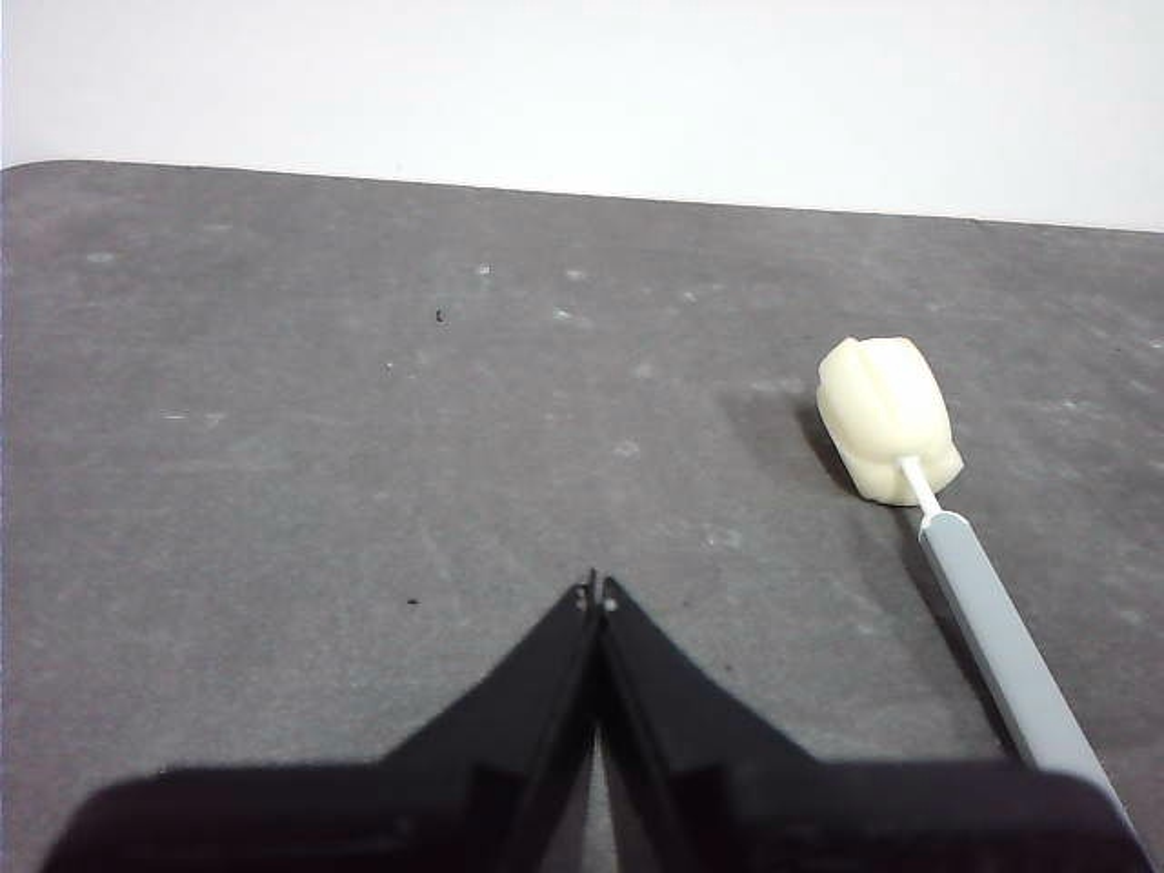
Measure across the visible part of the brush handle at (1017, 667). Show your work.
Physical size ≈ 1.9 cm
Opposite edges: (988, 683), (1041, 655)
Size in the image = √((1041 - 988)² + (683 - 655)²) = 60 px
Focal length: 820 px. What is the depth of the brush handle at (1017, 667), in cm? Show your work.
Distance = focal length · physical size / size in the image = 820 · 1.9 / 60 = 26.0 cm
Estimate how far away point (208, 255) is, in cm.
52.8
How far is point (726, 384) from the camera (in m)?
0.466
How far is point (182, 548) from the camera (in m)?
0.302
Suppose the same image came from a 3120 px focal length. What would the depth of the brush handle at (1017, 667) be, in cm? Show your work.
Distance = focal length · physical size / size in the image = 3120 · 1.9 / 60 = 98.8 cm
